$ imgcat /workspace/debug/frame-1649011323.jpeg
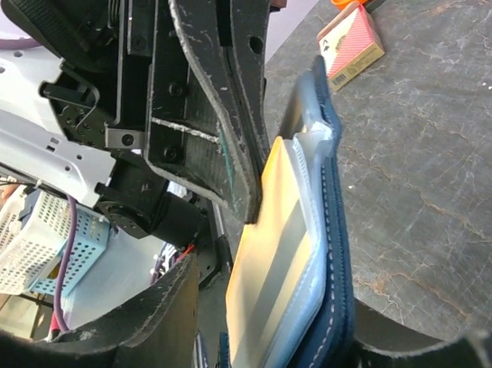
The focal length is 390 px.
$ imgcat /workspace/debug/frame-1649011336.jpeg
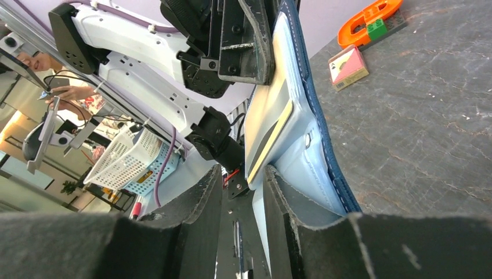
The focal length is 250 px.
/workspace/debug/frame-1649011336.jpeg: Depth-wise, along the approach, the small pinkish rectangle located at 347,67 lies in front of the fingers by 34.1 cm.
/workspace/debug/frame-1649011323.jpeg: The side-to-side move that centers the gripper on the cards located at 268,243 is 0.8 cm to the right.
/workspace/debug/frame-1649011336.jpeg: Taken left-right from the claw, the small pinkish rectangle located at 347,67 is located 20.4 cm to the right.
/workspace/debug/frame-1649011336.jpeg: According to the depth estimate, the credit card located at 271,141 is 14.5 cm from the camera.
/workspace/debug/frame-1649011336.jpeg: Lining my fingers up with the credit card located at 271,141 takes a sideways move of 1.7 cm to the right.
